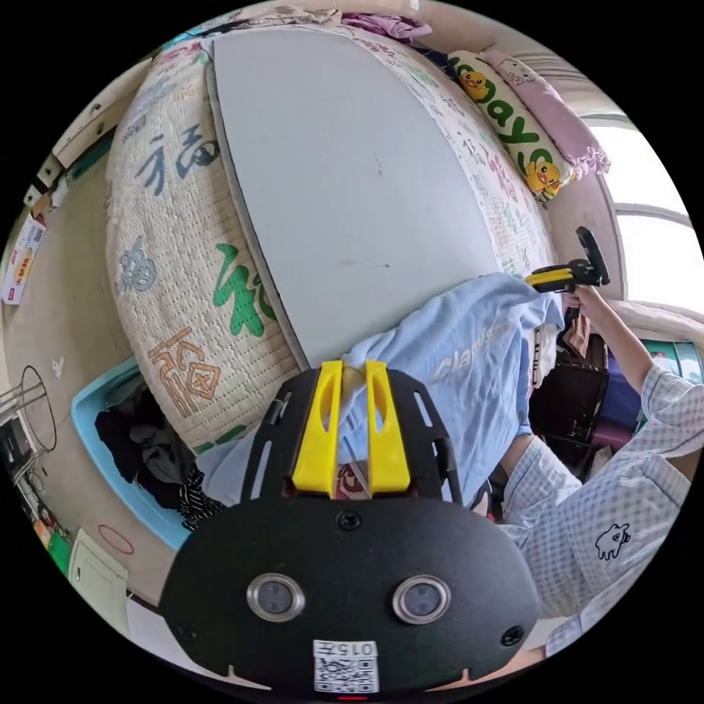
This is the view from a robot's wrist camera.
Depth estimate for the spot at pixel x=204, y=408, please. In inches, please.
Roughly 7.9 in

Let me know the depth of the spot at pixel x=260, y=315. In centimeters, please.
Roughly 21.6 cm

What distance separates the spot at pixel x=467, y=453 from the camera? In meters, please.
Roughly 0.412 m

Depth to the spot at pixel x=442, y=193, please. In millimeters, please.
Roughly 304 mm

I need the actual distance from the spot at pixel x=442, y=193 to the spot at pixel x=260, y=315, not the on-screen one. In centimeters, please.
Roughly 40.1 cm

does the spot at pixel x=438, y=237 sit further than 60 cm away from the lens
No

